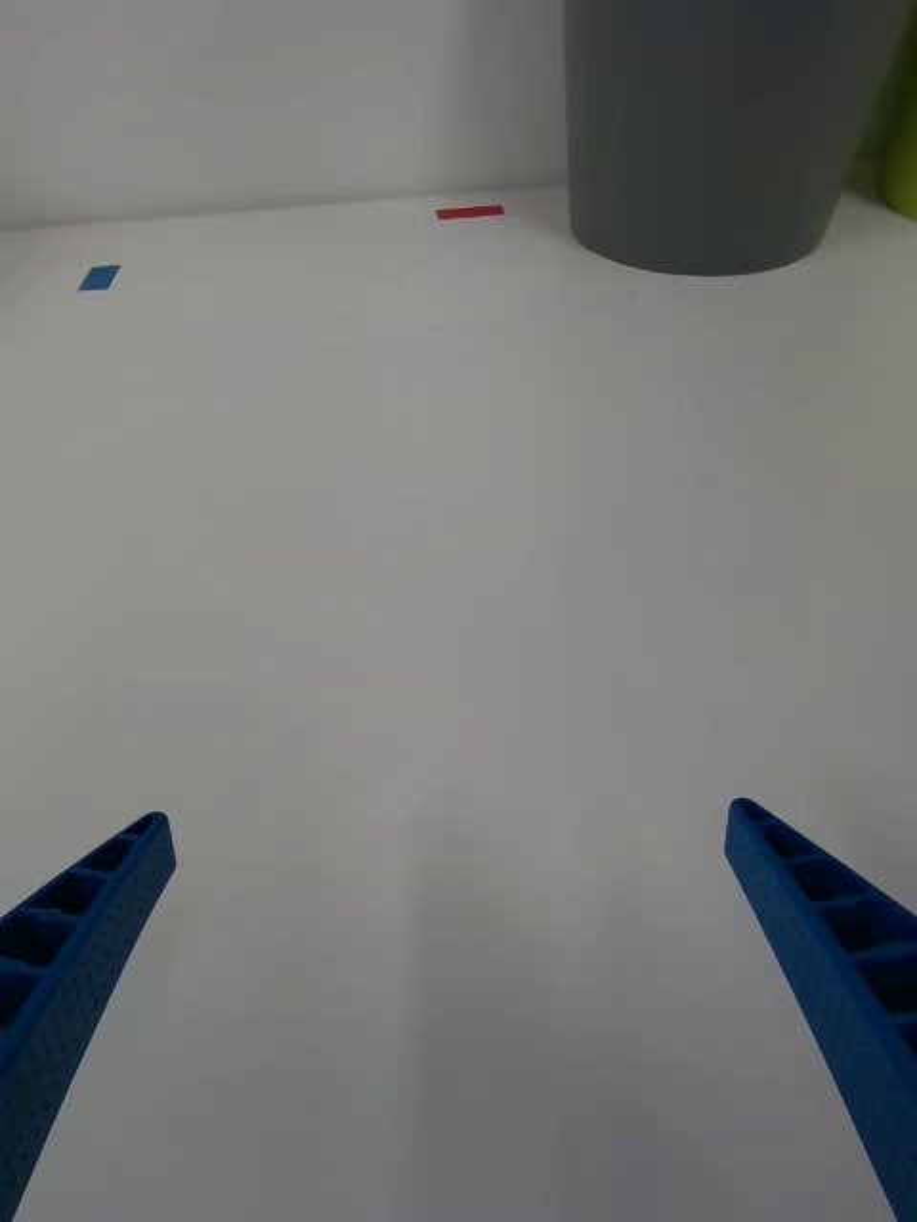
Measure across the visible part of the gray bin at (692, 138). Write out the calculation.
Physical size ≈ 15.5 cm
Edges: (568, 137), (858, 137)
Size in pixels = 858 − 568 = 290 px
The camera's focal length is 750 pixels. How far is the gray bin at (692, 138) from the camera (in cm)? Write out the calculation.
Distance = focal length × physical size ÷ size in pixels = 750 × 15.5 ÷ 290 = 40.1 cm
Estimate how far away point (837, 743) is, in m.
0.208
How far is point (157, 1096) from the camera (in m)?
0.158
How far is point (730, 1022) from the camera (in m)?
0.162
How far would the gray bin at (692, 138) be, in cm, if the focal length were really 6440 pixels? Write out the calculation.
Distance = focal length × physical size ÷ size in pixels = 6440 × 15.5 ÷ 290 = 344.2 cm
